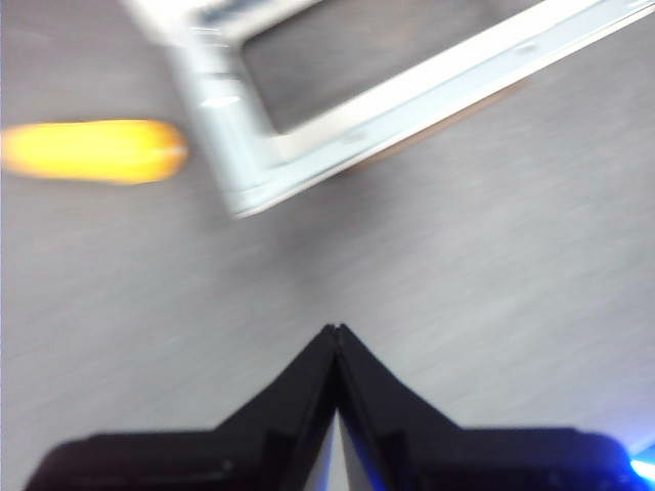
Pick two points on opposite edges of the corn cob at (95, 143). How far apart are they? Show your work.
True size ≈ 4.3 cm
Endpoints: (95, 121), (95, 180)
Apparent size = 180 - 121 = 59 px
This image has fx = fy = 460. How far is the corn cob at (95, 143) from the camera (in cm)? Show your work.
Distance = focal length · true size / apparent size = 460 · 4.3 / 59 = 33.5 cm
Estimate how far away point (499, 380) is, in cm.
30.6
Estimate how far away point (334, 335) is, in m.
0.122
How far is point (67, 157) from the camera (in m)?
0.336
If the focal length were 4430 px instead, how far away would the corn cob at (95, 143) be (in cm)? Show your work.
Distance = focal length · true size / apparent size = 4430 · 4.3 / 59 = 322.9 cm
